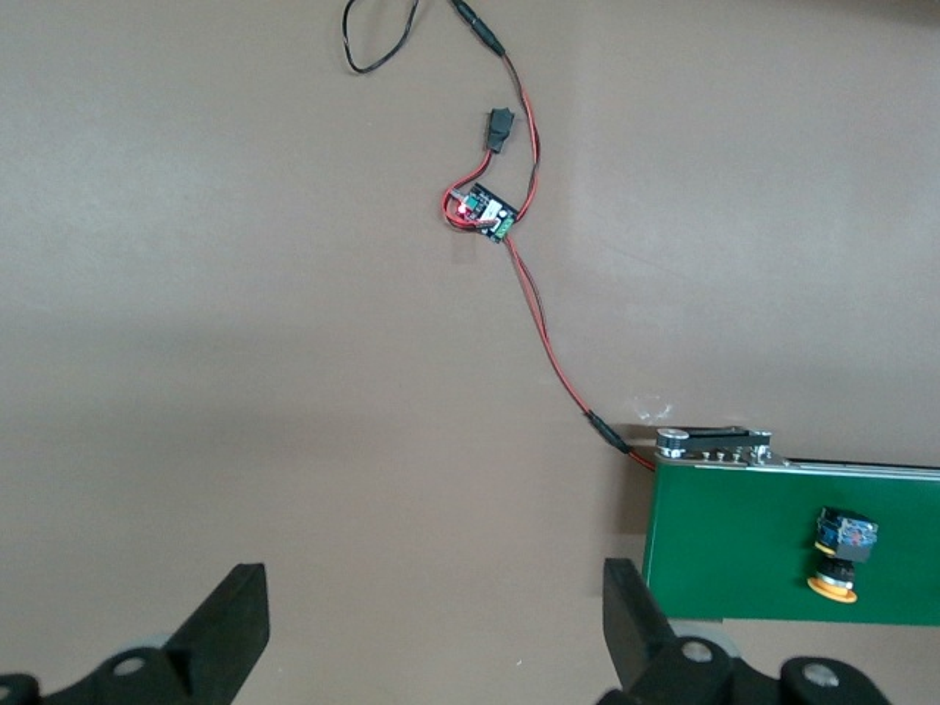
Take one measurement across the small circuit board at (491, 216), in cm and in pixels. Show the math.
True size: about 5.1 cm
Edges: (463, 196), (508, 228)
Size in pixels = sqrt((508 - 463)^2 + (228 - 196)^2) = 55 px
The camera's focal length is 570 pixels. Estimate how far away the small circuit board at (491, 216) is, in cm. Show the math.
Depth = focal length * true size / size in pixels = 570 * 5.1 / 55 = 52.9 cm
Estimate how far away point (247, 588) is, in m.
0.14
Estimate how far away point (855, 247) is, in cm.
56.4
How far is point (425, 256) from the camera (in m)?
0.54
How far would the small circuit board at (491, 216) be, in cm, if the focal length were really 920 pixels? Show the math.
Depth = focal length * true size / size in pixels = 920 * 5.1 / 55 = 85.3 cm
